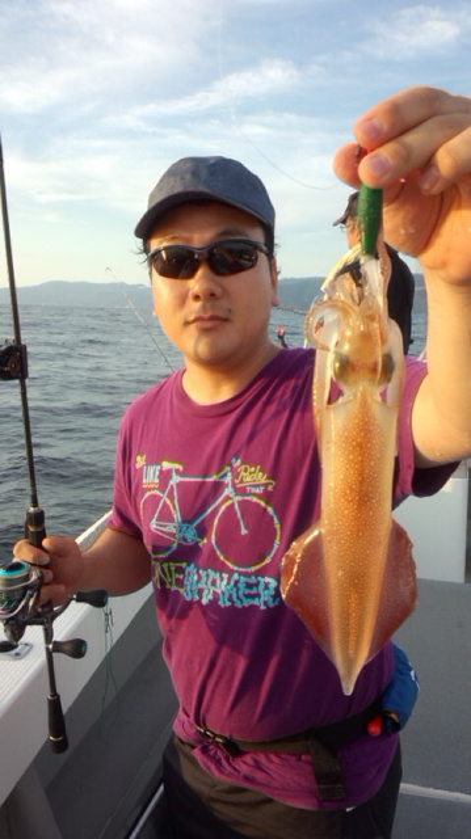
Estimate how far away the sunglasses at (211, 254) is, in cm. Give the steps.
Endpoints: (148, 266), (270, 253)
Real size ≈ 15.2 cm
Apparent size = √((270 - 148)² + (266 - 253)²) = 123 px
Focal length ≈ 620 px
Depth = focal length · real size / apparent size = 620 · 15.2 / 123 = 76.6 cm
